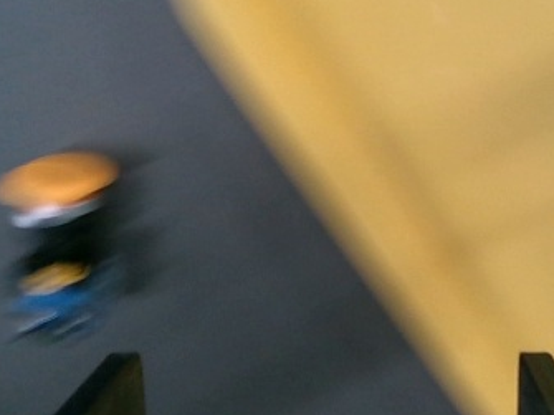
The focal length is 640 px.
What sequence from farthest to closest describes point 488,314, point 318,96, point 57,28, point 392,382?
1. point 392,382
2. point 488,314
3. point 57,28
4. point 318,96

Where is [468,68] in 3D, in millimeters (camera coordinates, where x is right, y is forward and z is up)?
(83, 265, 60)

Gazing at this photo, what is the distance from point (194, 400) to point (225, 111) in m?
0.16

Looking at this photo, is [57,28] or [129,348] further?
[129,348]

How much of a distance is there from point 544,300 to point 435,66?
13.2 cm

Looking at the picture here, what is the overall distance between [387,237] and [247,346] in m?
0.11

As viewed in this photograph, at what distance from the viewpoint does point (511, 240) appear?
29.7 centimetres

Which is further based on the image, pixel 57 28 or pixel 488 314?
pixel 488 314

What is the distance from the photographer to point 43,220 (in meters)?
0.29

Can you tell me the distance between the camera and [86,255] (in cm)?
30.4

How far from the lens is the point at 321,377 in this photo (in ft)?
1.14

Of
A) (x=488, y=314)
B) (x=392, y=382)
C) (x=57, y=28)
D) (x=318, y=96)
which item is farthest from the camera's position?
(x=392, y=382)

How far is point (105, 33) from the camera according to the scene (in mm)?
281

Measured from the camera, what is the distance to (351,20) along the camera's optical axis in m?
0.26

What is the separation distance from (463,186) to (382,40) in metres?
0.08

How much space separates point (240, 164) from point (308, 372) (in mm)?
121

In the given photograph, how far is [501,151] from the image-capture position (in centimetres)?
27.9

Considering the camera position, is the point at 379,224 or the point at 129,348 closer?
the point at 379,224

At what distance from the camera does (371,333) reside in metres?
0.33

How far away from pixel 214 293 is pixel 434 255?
0.367ft

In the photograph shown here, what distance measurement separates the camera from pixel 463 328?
29.4 centimetres

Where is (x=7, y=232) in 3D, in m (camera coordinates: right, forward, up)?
(-0.128, 0.328, -0.011)

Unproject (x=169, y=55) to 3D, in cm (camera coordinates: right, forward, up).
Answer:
(-4.6, 28.1, 6.6)
